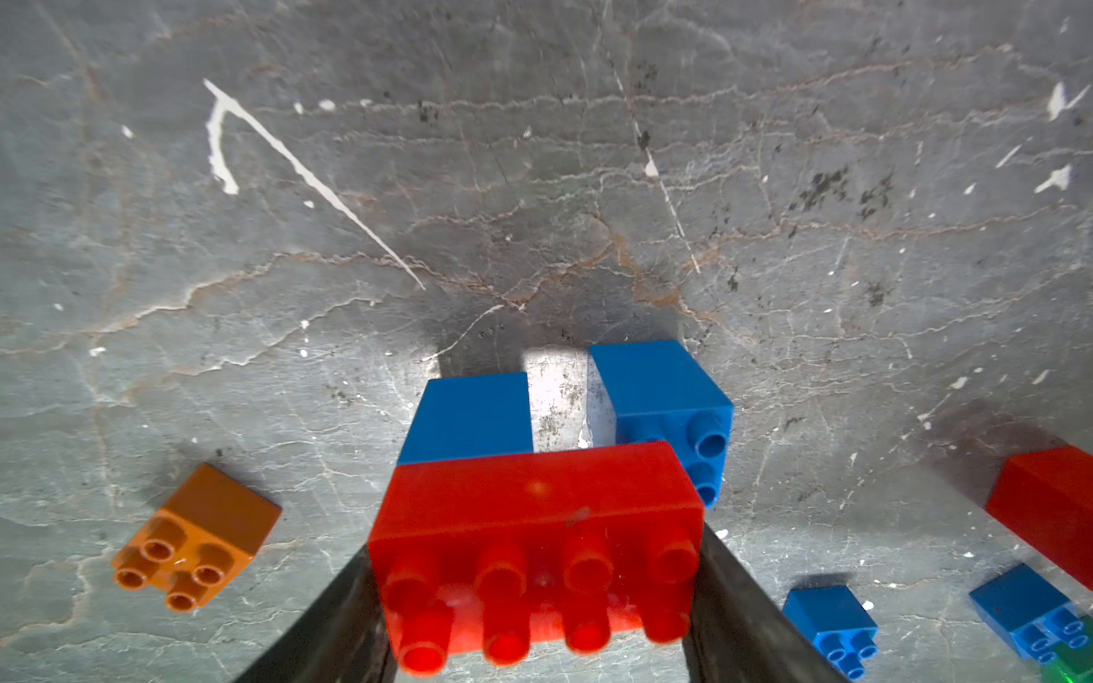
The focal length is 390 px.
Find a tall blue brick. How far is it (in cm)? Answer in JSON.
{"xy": [472, 418], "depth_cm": 10.4}
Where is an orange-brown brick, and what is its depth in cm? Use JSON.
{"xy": [202, 537], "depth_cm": 12.3}
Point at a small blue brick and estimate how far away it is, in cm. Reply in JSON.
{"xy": [654, 396], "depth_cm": 10.3}
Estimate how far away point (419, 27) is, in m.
0.095
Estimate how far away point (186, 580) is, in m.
0.128
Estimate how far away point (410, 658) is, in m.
0.070
